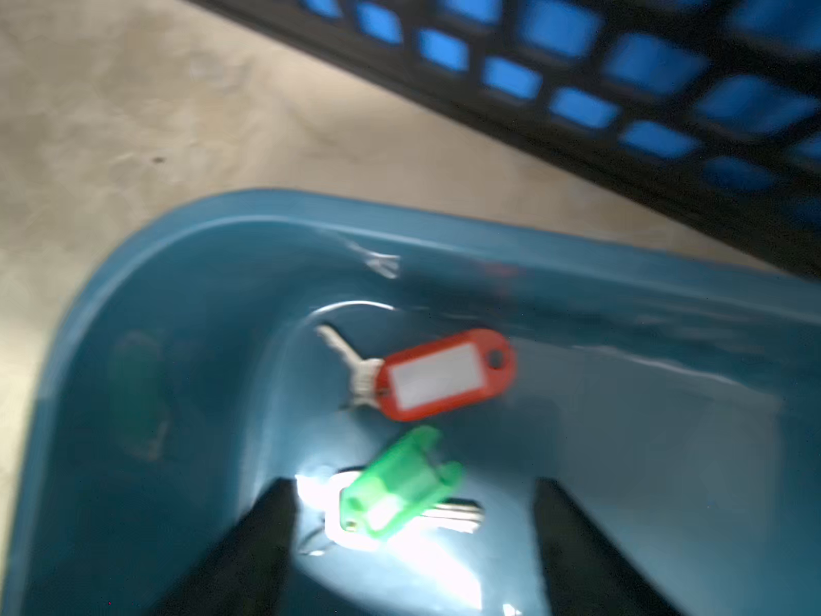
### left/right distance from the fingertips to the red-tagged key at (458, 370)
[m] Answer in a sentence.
Lining my fingers up with the red-tagged key at (458, 370) takes a sideways move of 0.015 m to the right.

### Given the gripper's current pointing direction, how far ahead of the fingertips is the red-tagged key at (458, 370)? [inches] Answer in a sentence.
The red-tagged key at (458, 370) lies ahead of the gripper tips, along the gripper axis, by 1.4 in.

